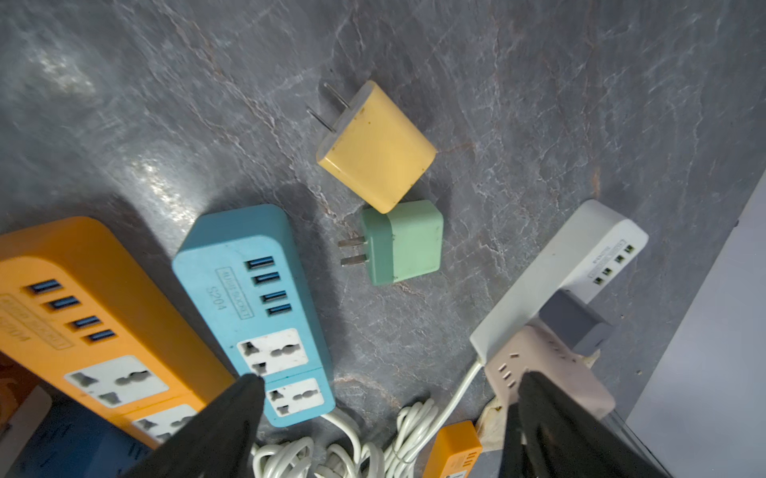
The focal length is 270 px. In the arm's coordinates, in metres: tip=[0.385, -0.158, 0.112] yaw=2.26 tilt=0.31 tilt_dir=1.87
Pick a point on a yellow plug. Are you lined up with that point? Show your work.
Yellow plug: pixel (373, 151)
Spot straight below the gripper: (341, 234)
Offset right in the image ≈ 0.016 m
Offset up in the image ≈ 0.057 m
Image right, in the arm's axes = (cos(yaw), sin(yaw)) = (cos(2.26), sin(2.26)) = (-0.636, 0.772)
Image up, in the arm's axes = (-sin(yaw), cos(yaw)) = (-0.772, -0.636)
Move = offset right · image right + offset up · image up = 0.016 · (-0.636, 0.772) + 0.057 · (-0.772, -0.636) = (-0.054, -0.024) m
New position = tip + move = (0.385, -0.158) + (-0.054, -0.024) = (0.331, -0.182) m
Distance to move = √((-0.054)² + (-0.024)²) = 0.059 m
Lined up (within 0.02 m)? 0.059 ≥ 0.02, so no
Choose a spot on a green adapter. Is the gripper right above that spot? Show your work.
Green adapter: pixel (400, 241)
Spot straight below the gripper: (341, 234)
Offset right in the image ≈ 0.030 m
Offset up in the image ≈ 0.008 m (as if seen from straight overhead; perspective puts the point's pixel below the landing spot)
Image right, in the arm's axes = (cos(yaw), sin(yaw)) = (cos(2.26), sin(2.26)) = (-0.636, 0.772)
Image up, in the arm's axes = (-sin(yaw), cos(yaw)) = (-0.772, -0.636)
Move = offset right · image right + offset up · image up = 0.030 · (-0.636, 0.772) + 0.008 · (-0.772, -0.636) = (-0.025, 0.018) m
New position = tip + move = (0.385, -0.158) + (-0.025, 0.018) = (0.360, -0.140) m
Distance to move = √((-0.025)² + 0.018²) = 0.031 m
Lined up (within 0.02 m)? 0.031 ≥ 0.02, so no
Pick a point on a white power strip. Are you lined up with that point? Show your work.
White power strip: pixel (599, 239)
Spot straight below the gripper: (341, 234)
Offset right in the image ≈ 0.185 m
Offset up in the image ≈ -0.018 m
Image right, in the arm's axes = (cos(yaw), sin(yaw)) = (cos(2.26), sin(2.26)) = (-0.636, 0.772)
Image up, in the arm's axes = (-sin(yaw), cos(yaw)) = (-0.772, -0.636)
Move = offset right · image right + offset up · image up = 0.185 · (-0.636, 0.772) + (-0.018) · (-0.772, -0.636) = (-0.104, 0.154) m
New position = tip + move = (0.385, -0.158) + (-0.104, 0.154) = (0.281, -0.004) m
Distance to move = √((-0.104)² + 0.154²) = 0.186 m
Lined up (within 0.02 m)? 0.186 ≥ 0.02, so no
